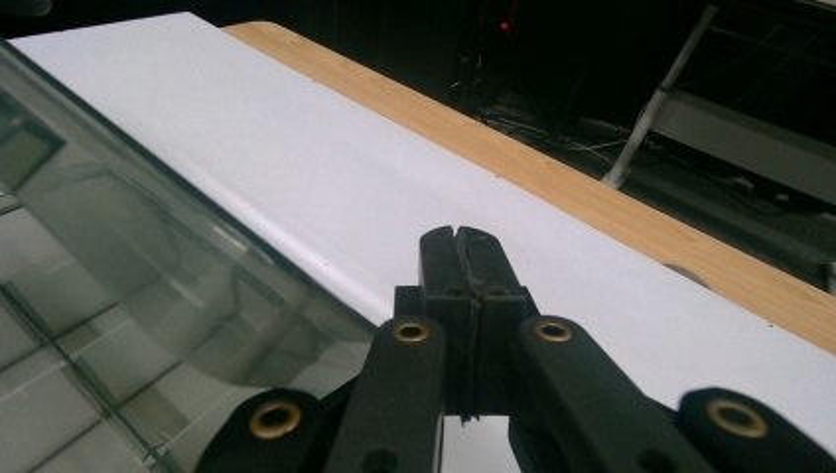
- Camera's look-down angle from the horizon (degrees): 37°
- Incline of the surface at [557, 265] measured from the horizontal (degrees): 7°
